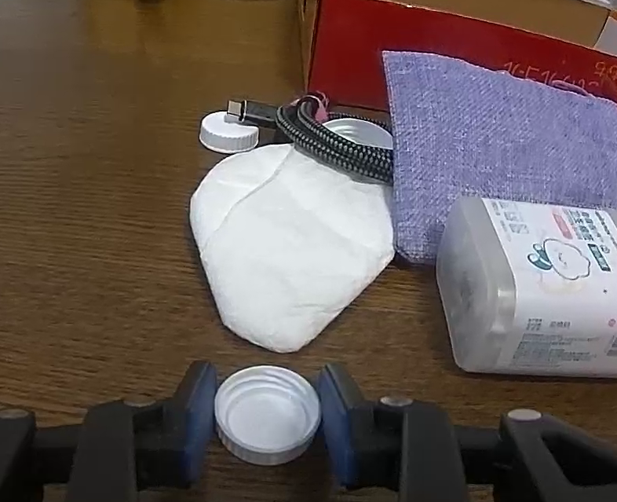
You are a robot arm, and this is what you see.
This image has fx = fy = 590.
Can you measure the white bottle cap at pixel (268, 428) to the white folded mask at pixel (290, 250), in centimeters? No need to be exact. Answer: Straight line: 8 cm.
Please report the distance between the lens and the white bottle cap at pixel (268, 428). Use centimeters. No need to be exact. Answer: I'd estimate 14 cm.
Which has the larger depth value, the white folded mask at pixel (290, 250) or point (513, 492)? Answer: I'd go with the white folded mask at pixel (290, 250).
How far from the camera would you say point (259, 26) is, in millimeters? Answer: Its depth is about 459 mm.
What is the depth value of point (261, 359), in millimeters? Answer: The depth is 185 mm.
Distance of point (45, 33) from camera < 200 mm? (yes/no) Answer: no
